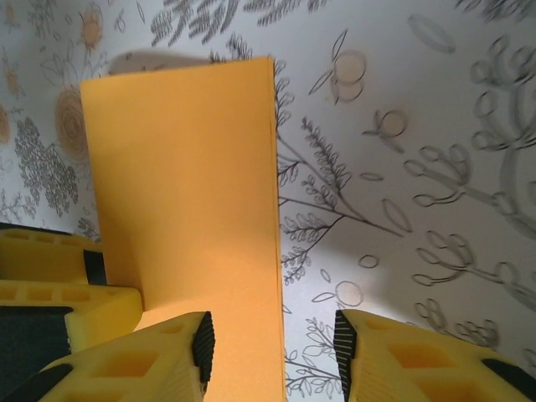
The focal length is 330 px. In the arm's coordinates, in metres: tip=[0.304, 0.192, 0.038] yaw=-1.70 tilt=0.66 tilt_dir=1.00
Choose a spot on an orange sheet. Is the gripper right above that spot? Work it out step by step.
Orange sheet: pixel (181, 140)
Spot straight below the gripper: (315, 291)
Gap right in the image ≈ -0.053 m
Gap up in the image ≈ 0.053 m
Image right, in the arm's axes = (cos(yaw), sin(yaw)) = (cos(-1.70), sin(-1.70)) = (-0.129, -0.992)
Image up, in the arm's axes = (-sin(yaw), cos(yaw)) = (0.992, -0.129)
Move = gap right · image right + gap up · image up = -0.053 · (-0.129, -0.992) + 0.053 · (0.992, -0.129) = (0.059, 0.046) m
Target = tip + move = (0.304, 0.192) + (0.059, 0.046) = (0.363, 0.238) m
Length of the move = √(0.059² + 0.046²) = 0.075 m
Lined up (within 0.02 m)? 0.075 ≥ 0.02, so no
